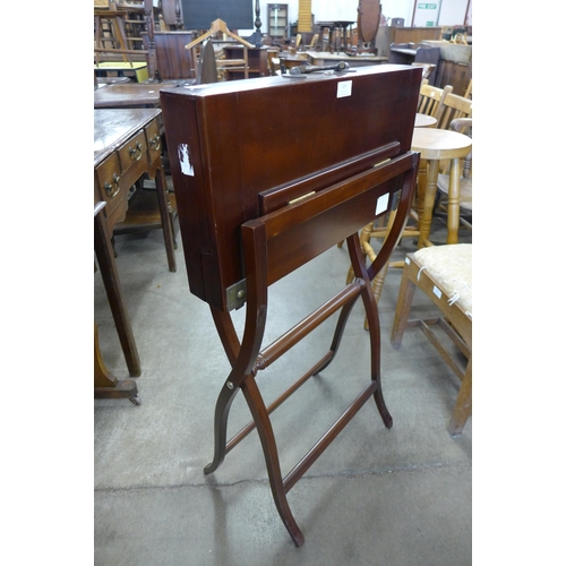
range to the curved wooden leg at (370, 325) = 142 centimetres
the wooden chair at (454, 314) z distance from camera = 149 centimetres
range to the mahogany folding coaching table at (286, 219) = 95 centimetres
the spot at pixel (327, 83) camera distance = 96 centimetres
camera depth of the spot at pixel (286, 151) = 95 centimetres
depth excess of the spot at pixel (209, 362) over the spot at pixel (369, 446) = 29 centimetres
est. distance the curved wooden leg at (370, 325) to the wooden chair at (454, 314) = 27 centimetres
